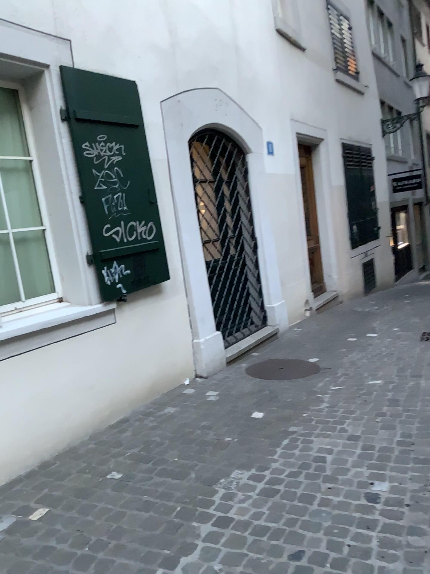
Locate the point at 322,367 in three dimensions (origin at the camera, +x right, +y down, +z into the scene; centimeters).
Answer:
(102, 82, 449)

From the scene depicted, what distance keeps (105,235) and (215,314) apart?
5.39 ft

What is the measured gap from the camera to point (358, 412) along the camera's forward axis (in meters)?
3.31

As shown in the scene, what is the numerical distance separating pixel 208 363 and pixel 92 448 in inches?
66.9

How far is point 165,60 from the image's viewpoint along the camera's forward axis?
14.2 feet

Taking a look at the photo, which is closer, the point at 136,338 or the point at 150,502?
the point at 150,502

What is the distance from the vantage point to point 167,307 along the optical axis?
14.0ft

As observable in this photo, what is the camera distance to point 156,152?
164 inches

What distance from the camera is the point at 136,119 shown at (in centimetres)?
388

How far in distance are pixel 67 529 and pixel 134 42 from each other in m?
3.58

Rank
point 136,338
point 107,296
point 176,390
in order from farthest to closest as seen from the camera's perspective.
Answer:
point 176,390 → point 136,338 → point 107,296

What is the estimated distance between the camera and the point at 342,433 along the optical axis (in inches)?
119

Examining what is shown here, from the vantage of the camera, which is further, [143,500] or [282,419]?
[282,419]

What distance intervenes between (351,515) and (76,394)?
199 centimetres

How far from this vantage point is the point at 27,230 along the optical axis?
3406mm

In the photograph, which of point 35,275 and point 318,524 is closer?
point 318,524

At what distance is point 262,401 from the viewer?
3760mm

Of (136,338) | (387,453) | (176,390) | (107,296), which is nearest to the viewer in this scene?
(387,453)

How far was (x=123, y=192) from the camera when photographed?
3.73 m

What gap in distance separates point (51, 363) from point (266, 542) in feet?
5.97

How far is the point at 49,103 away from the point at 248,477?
276 centimetres

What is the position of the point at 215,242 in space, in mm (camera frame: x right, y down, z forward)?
(10, -395, 4902)

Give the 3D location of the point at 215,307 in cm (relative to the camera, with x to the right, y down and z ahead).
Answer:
(1, 27, 483)
